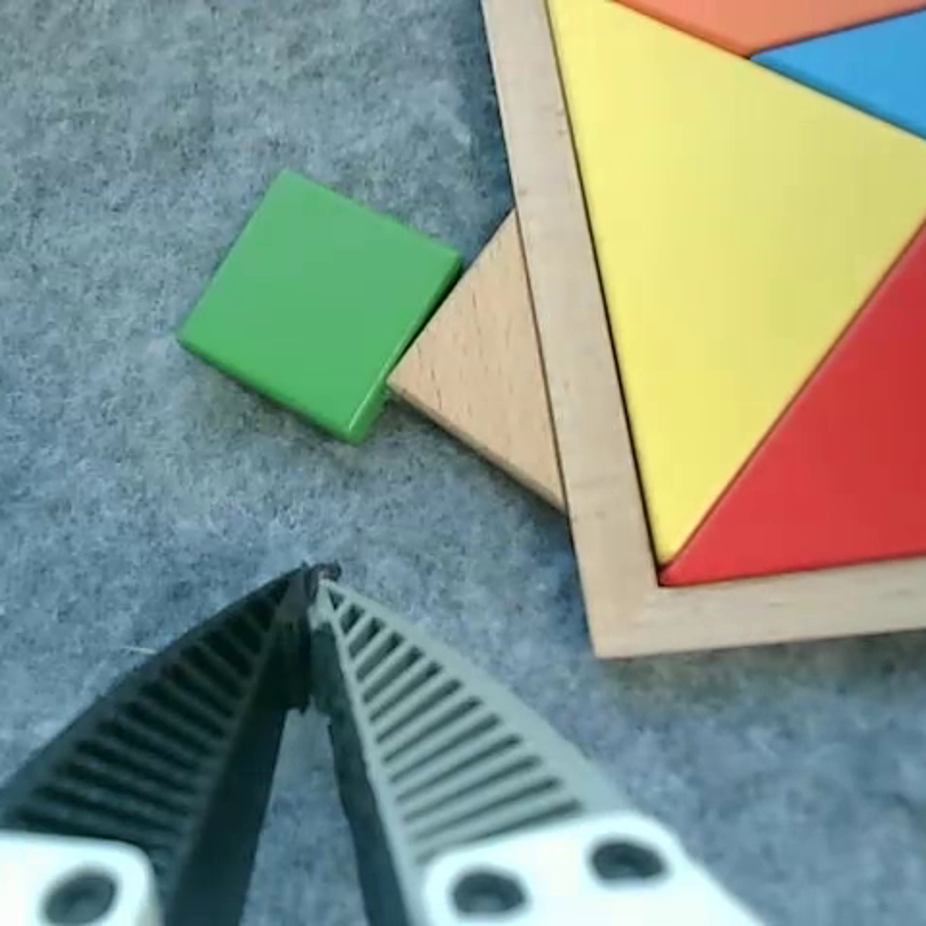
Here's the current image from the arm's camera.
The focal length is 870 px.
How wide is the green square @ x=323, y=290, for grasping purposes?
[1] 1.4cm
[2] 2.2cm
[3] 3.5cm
3
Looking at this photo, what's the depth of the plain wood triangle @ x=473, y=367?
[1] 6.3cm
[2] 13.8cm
2
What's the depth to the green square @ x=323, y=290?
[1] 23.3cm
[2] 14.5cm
2
